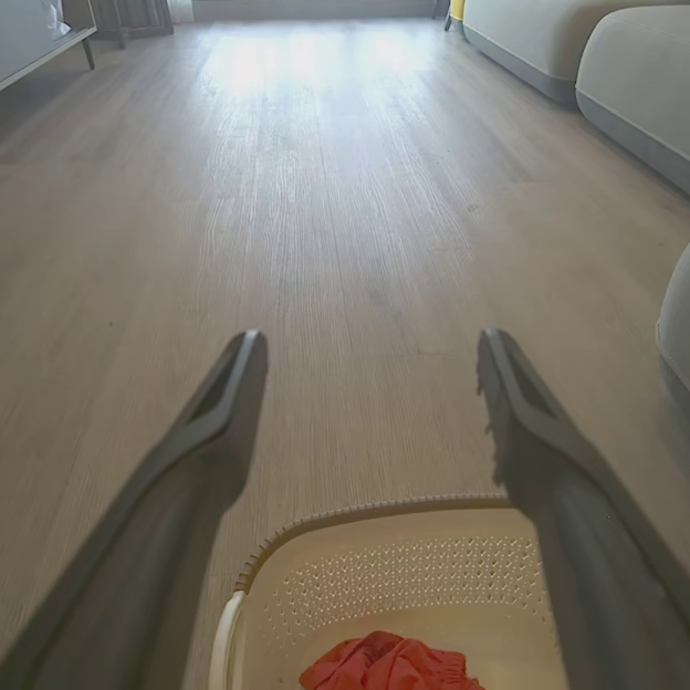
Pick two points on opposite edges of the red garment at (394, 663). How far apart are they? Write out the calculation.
True size ≈ 12.8 cm
Opposite edges: (315, 663), (464, 663)
Size in the image = 464 - 315 = 149 px
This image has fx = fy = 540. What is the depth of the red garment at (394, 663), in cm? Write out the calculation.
Distance = focal length × true size / size in the image = 540 × 12.8 / 149 = 46.4 cm
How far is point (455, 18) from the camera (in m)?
2.662
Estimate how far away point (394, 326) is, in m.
0.881
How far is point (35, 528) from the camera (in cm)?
59.9
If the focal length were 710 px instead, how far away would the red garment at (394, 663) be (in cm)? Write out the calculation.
Distance = focal length × true size / size in the image = 710 × 12.8 / 149 = 61.0 cm
